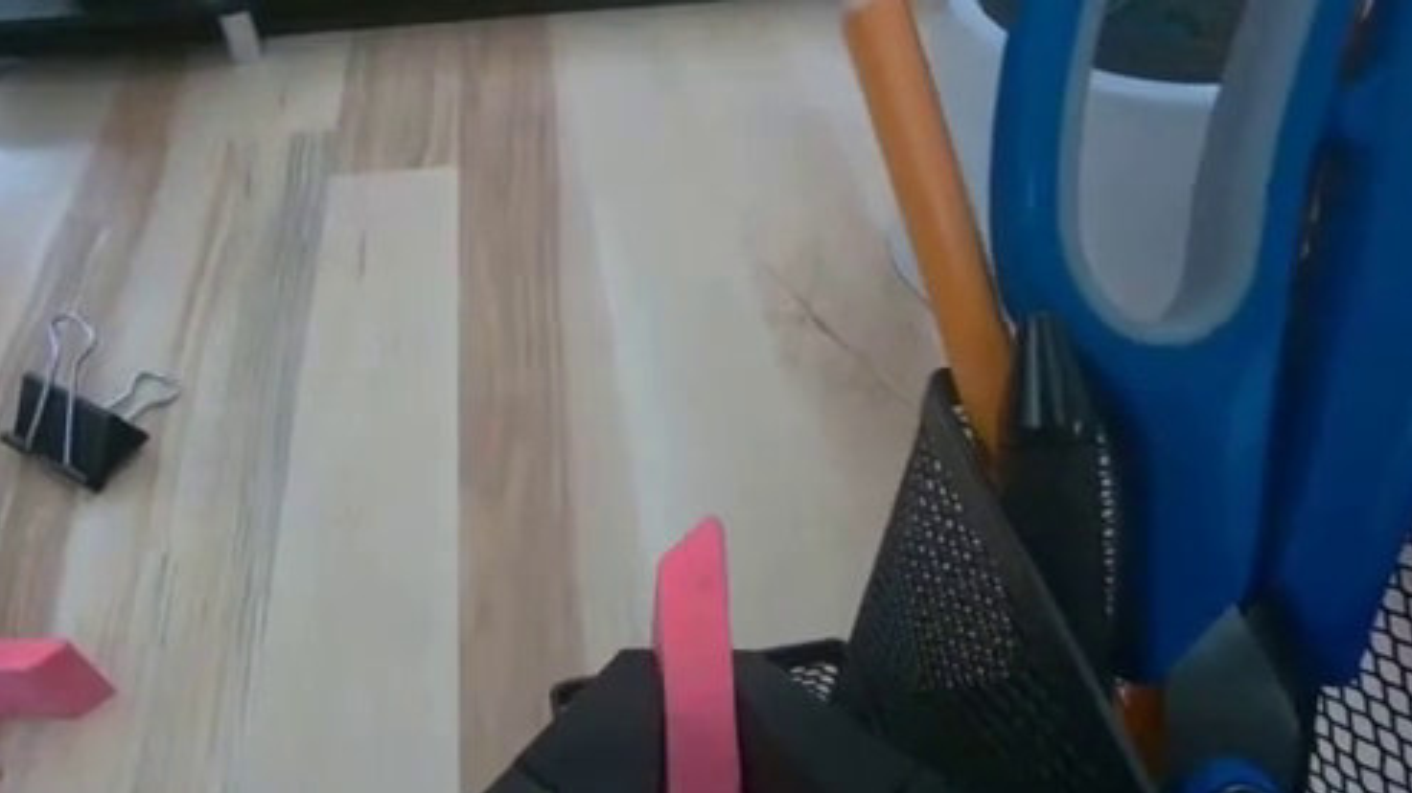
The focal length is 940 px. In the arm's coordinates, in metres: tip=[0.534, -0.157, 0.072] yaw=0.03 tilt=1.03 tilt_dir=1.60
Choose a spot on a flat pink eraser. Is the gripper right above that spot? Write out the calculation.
Flat pink eraser: pixel (694, 754)
Spot straight below the gripper: (688, 680)
Gap right in the image ≈ -0.001 m
Gap up in the image ≈ -0.014 m
Image right, in the arm's axes = (cos(yaw), sin(yaw)) = (cos(0.03), sin(0.03)) = (1.000, 0.030)
Image up, in the arm's axes = (-sin(yaw), cos(yaw)) = (-0.030, 1.000)
Move = gap right × image right + gap up × image up = -0.001 × (1.000, 0.030) + (-0.014) × (-0.030, 1.000) = (-0.001, -0.014) m
New position = tip + move = (0.534, -0.157) + (-0.001, -0.014) = (0.533, -0.171) m
Distance to move = √((-0.001)² + (-0.014)²) = 0.014 m
Lined up (within 0.02 m)? 0.014 < 0.02, so yes
